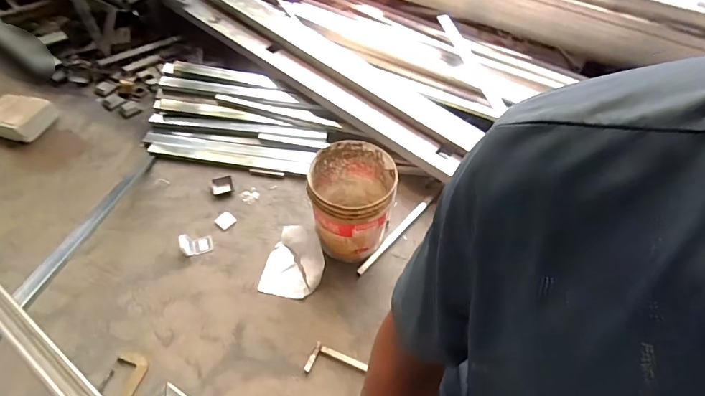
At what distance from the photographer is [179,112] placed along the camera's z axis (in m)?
2.066

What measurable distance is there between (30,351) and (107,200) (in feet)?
3.922

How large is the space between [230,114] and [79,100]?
965 millimetres

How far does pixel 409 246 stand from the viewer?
5.536 ft

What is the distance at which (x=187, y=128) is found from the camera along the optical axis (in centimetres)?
204.6

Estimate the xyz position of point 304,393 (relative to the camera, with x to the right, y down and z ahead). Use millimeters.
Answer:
(-155, 626, 1343)

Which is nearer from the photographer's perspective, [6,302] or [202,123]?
[6,302]

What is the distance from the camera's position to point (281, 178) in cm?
190.4

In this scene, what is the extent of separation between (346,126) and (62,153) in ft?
4.960

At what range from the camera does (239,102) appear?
206.9 centimetres

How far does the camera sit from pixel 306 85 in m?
2.033

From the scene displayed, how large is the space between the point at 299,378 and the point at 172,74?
5.281 ft

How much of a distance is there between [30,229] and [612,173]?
2.126 metres

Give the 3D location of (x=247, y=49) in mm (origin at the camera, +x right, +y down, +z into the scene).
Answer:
(-560, -789, 2234)

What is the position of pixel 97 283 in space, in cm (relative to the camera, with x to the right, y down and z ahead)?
(-96.9, 32.7, 159.9)

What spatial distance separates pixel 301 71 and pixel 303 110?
0.677 feet

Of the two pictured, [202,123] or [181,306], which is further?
[202,123]

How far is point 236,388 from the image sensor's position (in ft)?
4.439

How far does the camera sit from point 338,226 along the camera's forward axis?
1.442 metres

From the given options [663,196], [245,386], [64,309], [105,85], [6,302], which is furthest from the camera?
[105,85]

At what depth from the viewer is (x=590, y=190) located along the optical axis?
20.2 cm

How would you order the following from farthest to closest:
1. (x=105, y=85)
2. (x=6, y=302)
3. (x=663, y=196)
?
(x=105, y=85) > (x=6, y=302) > (x=663, y=196)

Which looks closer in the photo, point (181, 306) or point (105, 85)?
point (181, 306)
